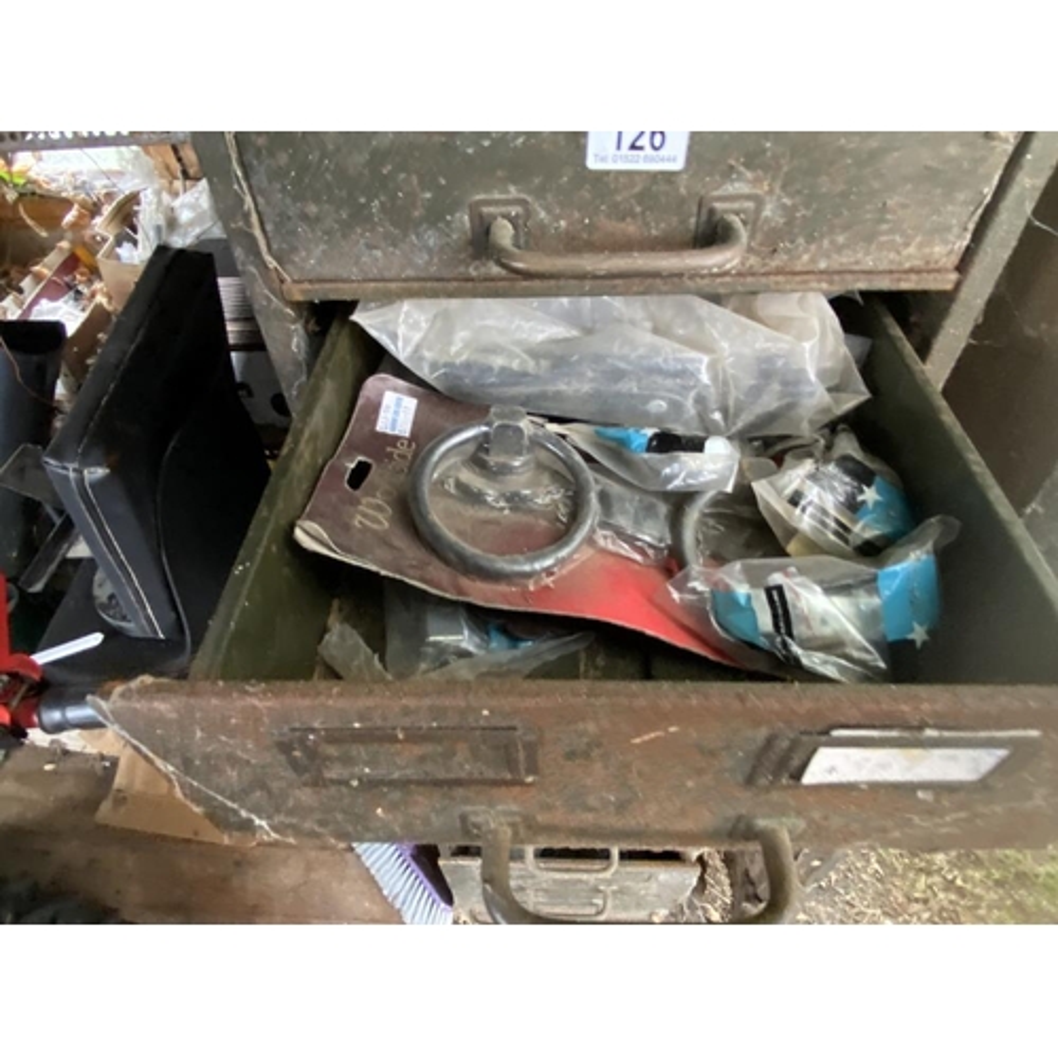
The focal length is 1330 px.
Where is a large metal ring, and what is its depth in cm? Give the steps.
Location: (502, 561)
Edge pixels: (409, 498), (593, 523)
Apparent size = √((593 - 409)² + (523 - 498)²) = 186 px
True size ≈ 7.3 cm
Depth = focal length × true size / apparent size = 1330 × 7.3 / 186 = 52.2 cm
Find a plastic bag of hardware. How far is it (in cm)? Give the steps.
Location: (625, 362)
Edge pixels: (354, 316), (866, 392)
Apparent size = √((866 - 354)² + (392 - 316)²) = 518 px
True size ≈ 22.3 cm
Depth = focal length × true size / apparent size = 1330 × 22.3 / 518 = 57.3 cm
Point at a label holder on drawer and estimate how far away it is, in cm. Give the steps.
Location: (891, 758)
Edge pixels: (754, 762), (1035, 750)
Apparent size = √((1035 - 754)² + (762 - 750)²) = 281 px
True size ≈ 8.8 cm
Depth = focal length × true size / apparent size = 1330 × 8.8 / 281 = 41.7 cm
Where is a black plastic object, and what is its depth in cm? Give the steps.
Location: (159, 455)
Edge pixels: (151, 667), (168, 248)
Apparent size = √((168 - 151)² + (667 - 248)²) = 419 px
True size ≈ 19.1 cm
Depth = focal length × true size / apparent size = 1330 × 19.1 / 419 = 60.6 cm
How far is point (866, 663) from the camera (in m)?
0.503
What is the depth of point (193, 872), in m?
0.732
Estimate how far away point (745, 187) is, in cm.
47.7
